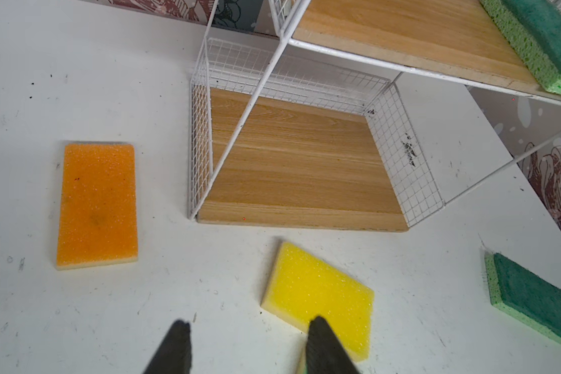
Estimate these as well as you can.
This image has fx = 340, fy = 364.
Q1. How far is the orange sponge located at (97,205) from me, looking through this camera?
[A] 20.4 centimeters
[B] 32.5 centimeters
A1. B

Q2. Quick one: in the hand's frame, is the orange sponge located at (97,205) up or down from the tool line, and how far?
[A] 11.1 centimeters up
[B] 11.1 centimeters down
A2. B

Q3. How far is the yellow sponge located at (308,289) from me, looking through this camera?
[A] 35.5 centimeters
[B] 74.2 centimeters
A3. A

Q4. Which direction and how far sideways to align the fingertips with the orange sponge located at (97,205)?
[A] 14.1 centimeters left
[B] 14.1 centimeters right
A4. A

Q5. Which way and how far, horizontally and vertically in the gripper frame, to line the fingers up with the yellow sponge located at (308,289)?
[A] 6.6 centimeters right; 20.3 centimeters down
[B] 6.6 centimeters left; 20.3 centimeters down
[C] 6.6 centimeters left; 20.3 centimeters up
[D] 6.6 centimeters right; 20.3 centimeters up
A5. A

